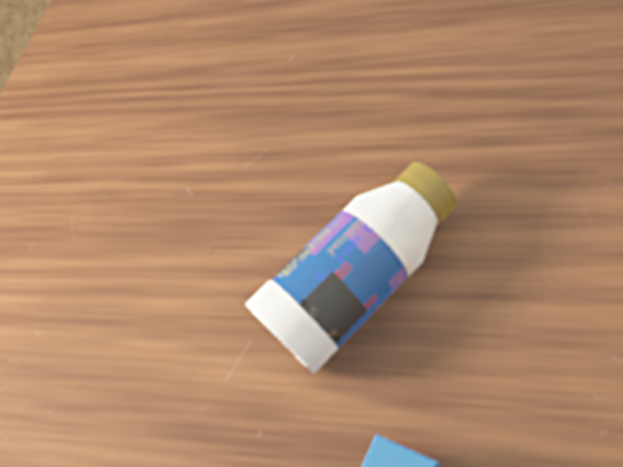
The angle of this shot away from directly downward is 36 degrees.
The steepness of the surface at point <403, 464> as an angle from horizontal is 0 degrees.
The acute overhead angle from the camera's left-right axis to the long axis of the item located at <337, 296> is 42 degrees.
